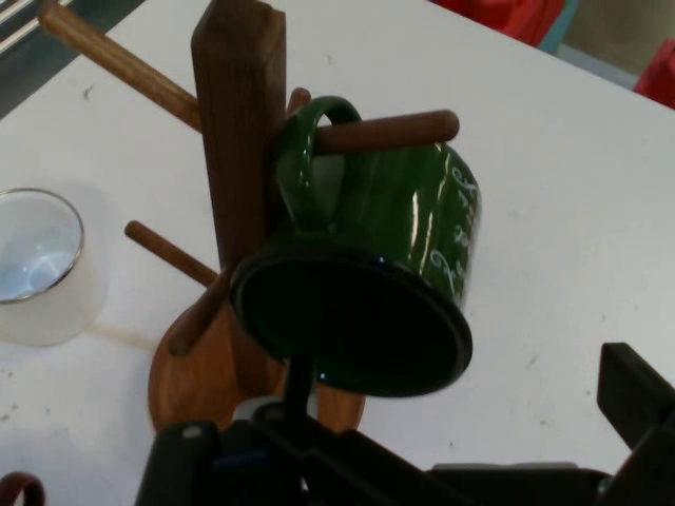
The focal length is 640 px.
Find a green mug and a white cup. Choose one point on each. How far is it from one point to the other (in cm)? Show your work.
Green mug: pixel (354, 285), depth ~ 25.5 cm
White cup: pixel (53, 292), depth ~ 40.7 cm
Gap in the image plane ~ 18.7 cm
Depth gap = 40.7 - 25.5 = 15.2 cm
Distance = sqrt(gap in the image plane**2 + depth gap**2) = sqrt(18.7**2 + 15.2**2) = 24.1 cm
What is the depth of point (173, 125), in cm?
58.6
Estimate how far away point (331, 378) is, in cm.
25.9
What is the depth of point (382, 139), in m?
0.184
